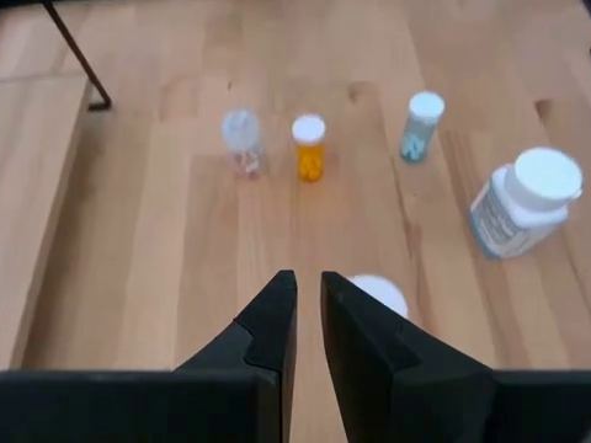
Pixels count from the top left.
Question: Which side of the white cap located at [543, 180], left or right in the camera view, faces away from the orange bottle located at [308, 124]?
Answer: right

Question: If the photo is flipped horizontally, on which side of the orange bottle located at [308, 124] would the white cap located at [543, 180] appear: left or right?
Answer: left

